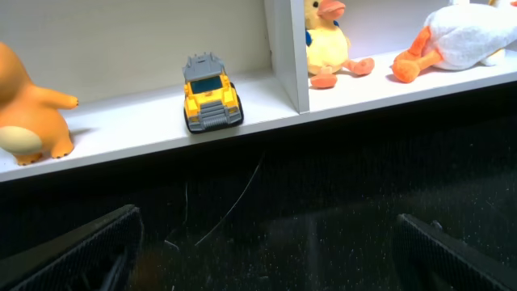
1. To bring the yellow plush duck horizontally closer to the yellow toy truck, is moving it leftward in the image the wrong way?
no
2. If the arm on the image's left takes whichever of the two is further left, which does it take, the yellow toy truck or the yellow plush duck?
the yellow toy truck
